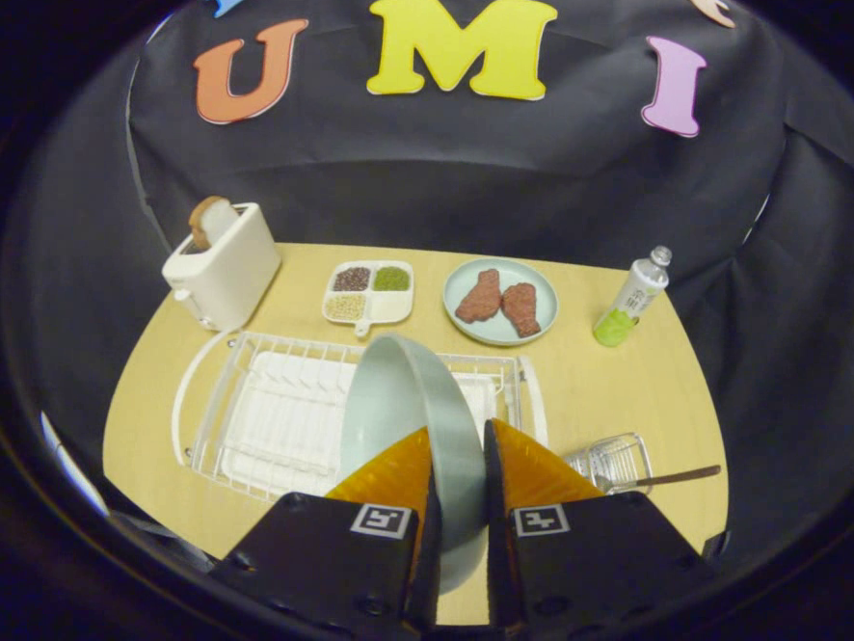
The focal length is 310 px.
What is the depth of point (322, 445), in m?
0.32
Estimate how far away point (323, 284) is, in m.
0.56
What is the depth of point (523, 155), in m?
0.59
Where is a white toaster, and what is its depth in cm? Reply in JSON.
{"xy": [221, 276], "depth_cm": 37.4}
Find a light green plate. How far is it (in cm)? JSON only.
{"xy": [491, 331], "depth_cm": 50.9}
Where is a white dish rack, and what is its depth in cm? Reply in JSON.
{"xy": [263, 449], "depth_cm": 29.8}
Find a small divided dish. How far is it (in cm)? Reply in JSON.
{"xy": [366, 300], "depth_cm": 52.3}
